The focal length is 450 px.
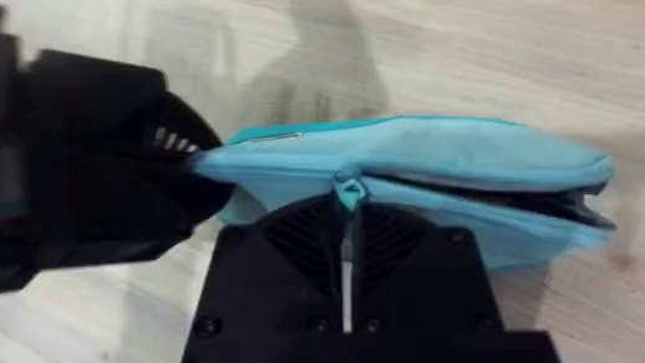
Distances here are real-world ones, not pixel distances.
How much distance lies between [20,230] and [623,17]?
31.1cm

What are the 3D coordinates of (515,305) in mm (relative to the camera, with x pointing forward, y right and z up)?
(271, 117, -76)

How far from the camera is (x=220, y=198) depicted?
0.789 ft

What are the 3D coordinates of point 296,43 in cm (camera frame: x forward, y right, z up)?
(31.3, -1.8, 9.7)

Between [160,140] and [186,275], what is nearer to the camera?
[160,140]

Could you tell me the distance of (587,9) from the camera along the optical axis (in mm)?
257

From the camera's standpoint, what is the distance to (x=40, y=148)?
0.16 meters

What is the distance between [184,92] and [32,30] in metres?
0.16

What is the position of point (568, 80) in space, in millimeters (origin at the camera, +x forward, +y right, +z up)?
(261, 147, 60)

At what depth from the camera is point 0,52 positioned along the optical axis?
0.17 m

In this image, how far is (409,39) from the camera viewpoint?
289 millimetres

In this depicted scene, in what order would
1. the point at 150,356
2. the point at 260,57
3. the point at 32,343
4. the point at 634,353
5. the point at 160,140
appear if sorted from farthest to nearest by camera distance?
the point at 32,343, the point at 150,356, the point at 260,57, the point at 634,353, the point at 160,140

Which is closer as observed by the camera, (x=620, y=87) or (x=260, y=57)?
(x=620, y=87)

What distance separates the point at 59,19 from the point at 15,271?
0.30 metres

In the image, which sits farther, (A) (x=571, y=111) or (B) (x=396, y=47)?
(B) (x=396, y=47)

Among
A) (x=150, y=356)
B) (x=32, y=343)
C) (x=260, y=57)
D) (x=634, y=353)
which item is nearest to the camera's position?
(x=634, y=353)

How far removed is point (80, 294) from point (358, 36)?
29.6 centimetres

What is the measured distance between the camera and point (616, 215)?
254 millimetres

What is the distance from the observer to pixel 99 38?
365 millimetres

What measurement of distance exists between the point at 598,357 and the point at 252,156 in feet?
0.75

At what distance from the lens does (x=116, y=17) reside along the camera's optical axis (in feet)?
1.18

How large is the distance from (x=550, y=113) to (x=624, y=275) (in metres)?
0.10

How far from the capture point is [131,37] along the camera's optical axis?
0.36 meters
